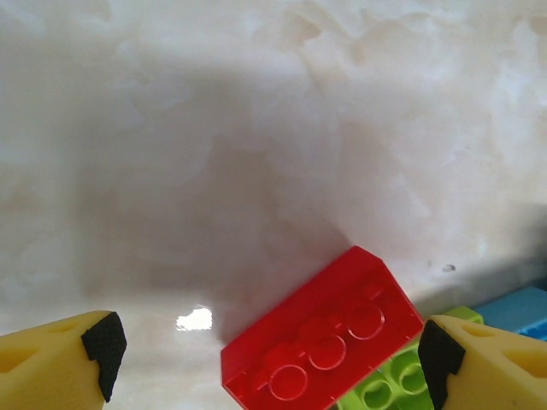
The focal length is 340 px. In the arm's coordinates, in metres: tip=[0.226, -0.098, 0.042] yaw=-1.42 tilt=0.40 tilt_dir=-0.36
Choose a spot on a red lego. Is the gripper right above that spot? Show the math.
Red lego: pixel (323, 342)
Where the gripper would land: (253, 290)
Gap right in the image ≈ 0.021 m
Gap up in the image ≈ -0.012 m
Image right, in the arm's axes = (cos(yaw), sin(yaw)) = (cos(-1.42), sin(-1.42)) = (0.150, -0.989)
Image up, in the arm's axes = (-sin(yaw), cos(yaw)) = (0.989, 0.150)
Move = gap right × image right + gap up × image up = 0.021 × (0.150, -0.989) + (-0.012) × (0.989, 0.150) = (-0.009, -0.023) m
Target = tip + move = (0.226, -0.098) + (-0.009, -0.023) = (0.217, -0.121) m
Distance to move = √((-0.009)² + (-0.023)²) = 0.025 m
Lined up (within 0.02 m)? 0.025 ≥ 0.02, so no
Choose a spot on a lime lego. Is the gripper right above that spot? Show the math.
Lime lego: pixel (393, 380)
Where the gripper would land: (253, 290)
Gap right in the image ≈ 0.053 m
Gap up in the image ≈ -0.036 m
Image right, in the arm's axes = (cos(yaw), sin(yaw)) = (cos(-1.42), sin(-1.42)) = (0.150, -0.989)
Image up, in the arm's axes = (-sin(yaw), cos(yaw)) = (0.989, 0.150)
Move = gap right × image right + gap up × image up = 0.053 × (0.150, -0.989) + (-0.036) × (0.989, 0.150) = (-0.028, -0.058) m
Target = tip + move = (0.226, -0.098) + (-0.028, -0.058) = (0.198, -0.156) m
Distance to move = √((-0.028)² + (-0.058)²) = 0.064 m
Lined up (within 0.02 m)? 0.064 ≥ 0.02, so no
